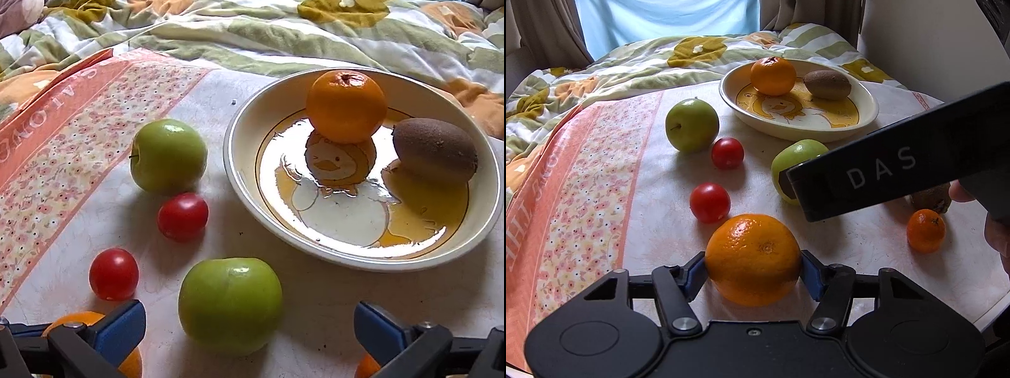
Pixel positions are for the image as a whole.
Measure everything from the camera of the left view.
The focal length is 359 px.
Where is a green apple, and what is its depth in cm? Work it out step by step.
Location: (230, 303)
Edge pixels: (178, 306), (282, 306)
Apparent size = 282 - 178 = 104 px
True size ≈ 5.1 cm
Distance from the camera = focal length · true size / apparent size = 359 · 5.1 / 104 = 17.6 cm
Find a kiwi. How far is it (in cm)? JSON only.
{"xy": [434, 150], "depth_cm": 21.2}
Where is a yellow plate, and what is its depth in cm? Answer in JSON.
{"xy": [491, 212], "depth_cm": 18.2}
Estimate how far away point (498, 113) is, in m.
0.517
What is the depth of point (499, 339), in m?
0.073
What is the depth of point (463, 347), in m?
0.077
